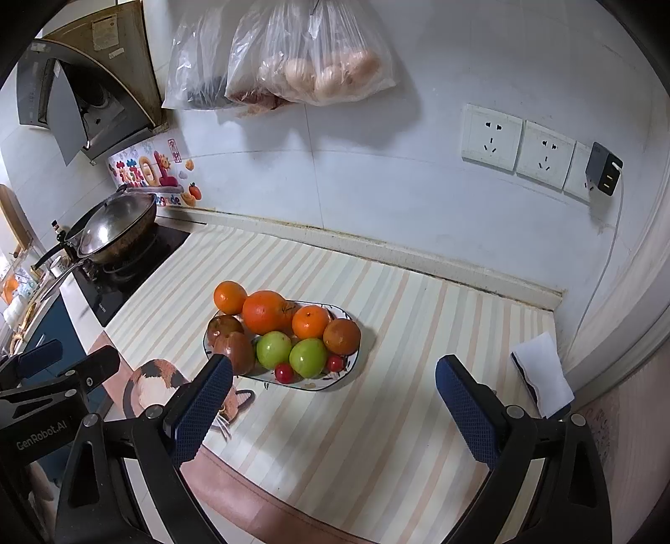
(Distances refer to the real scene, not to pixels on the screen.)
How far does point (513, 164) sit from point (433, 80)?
16.7cm

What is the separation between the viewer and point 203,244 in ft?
2.189

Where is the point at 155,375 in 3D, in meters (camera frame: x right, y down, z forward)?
(-0.348, 0.179, 0.396)

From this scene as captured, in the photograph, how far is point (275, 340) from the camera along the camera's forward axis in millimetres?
367

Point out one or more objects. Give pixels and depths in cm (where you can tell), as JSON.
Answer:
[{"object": "charger", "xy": [603, 174]}, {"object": "oval white plate", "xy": [350, 364], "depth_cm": 36.9}, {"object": "white cloth", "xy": [542, 373], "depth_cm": 30.8}]

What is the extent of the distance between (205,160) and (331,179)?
0.367m

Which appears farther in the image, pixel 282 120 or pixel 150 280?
pixel 150 280

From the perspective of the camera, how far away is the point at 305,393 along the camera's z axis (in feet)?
1.207

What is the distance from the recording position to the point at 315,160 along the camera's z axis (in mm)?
448

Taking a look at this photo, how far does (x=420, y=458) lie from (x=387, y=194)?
42.8cm

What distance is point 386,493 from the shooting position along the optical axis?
25.3 centimetres

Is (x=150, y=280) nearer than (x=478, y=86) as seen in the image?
No

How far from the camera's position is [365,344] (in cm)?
41.8

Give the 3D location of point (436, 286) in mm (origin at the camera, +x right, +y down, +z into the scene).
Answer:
(203, 4, 486)

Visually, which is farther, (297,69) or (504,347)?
(504,347)

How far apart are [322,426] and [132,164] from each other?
111.9 cm

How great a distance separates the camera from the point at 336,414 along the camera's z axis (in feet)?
1.121

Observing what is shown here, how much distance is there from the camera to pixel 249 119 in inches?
16.79
